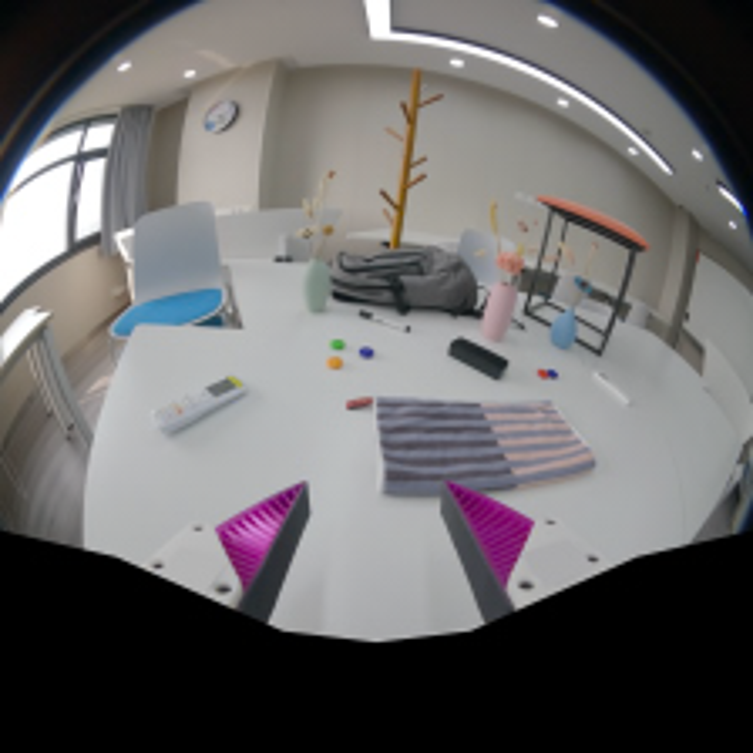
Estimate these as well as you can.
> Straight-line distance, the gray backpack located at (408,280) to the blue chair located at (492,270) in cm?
120.4 cm
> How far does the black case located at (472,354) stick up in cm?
3.3 cm
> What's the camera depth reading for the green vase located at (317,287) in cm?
70.1 cm
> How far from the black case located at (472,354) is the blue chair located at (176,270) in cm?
112.6 cm
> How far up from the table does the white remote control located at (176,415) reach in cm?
3.1 cm
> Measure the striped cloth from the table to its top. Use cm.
2.0 cm
